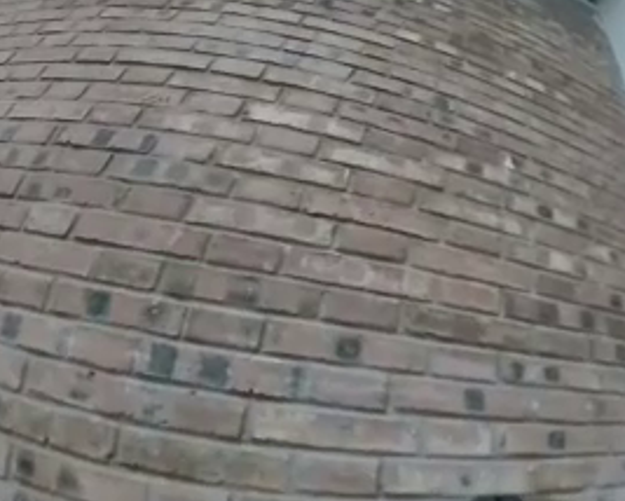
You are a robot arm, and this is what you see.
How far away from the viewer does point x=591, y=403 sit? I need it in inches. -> 16.8 inches
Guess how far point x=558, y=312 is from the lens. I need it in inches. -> 20.0 inches
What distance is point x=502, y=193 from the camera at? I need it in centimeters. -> 62.8 centimeters
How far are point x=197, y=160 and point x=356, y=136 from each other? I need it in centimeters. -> 27.5 centimeters
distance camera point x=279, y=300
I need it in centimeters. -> 52.6 centimeters
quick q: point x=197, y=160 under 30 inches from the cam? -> Yes
